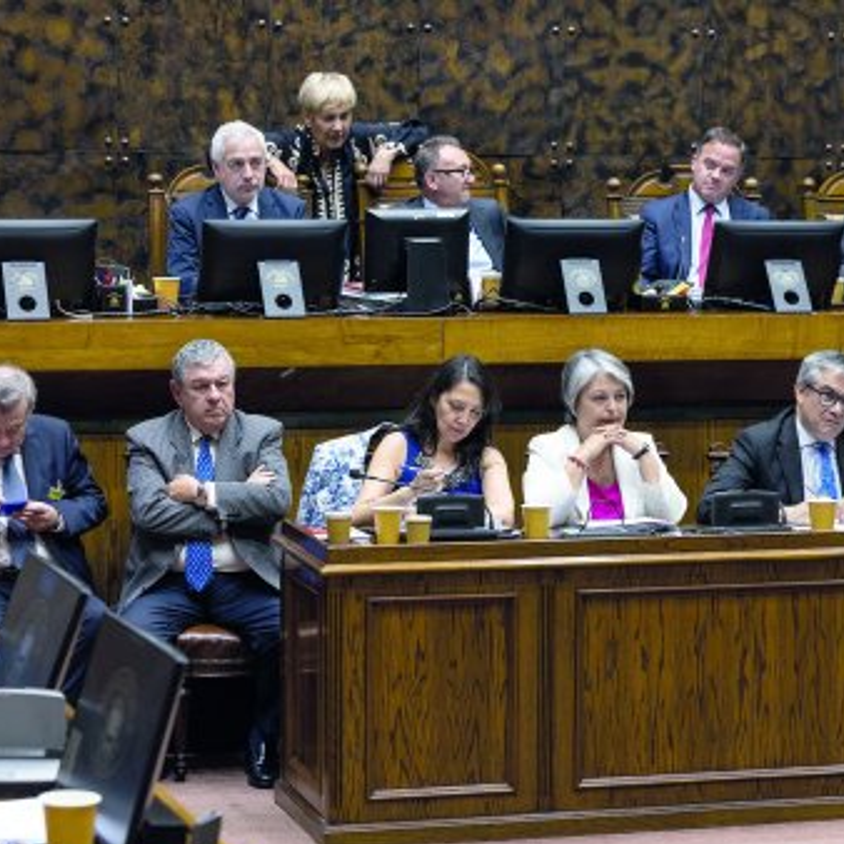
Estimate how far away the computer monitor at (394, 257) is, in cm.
796.1
